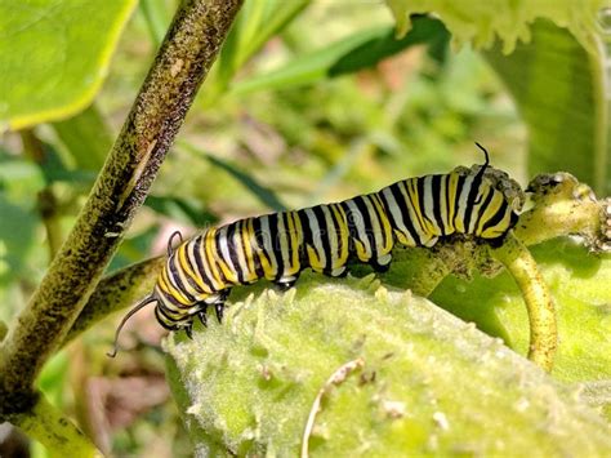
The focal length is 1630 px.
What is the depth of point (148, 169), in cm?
17.7
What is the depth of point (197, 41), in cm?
17.0
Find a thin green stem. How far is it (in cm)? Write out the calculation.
Location: (533, 299)
Edges: (511, 232), (551, 369)
Span in pixels = √((551 − 511)² + (369 − 232)²) = 143 px
Real span ≈ 1.6 cm
Depth = focal length × real span / span in pixels = 1630 × 1.6 / 143 = 18.2 cm
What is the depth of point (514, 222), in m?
0.188
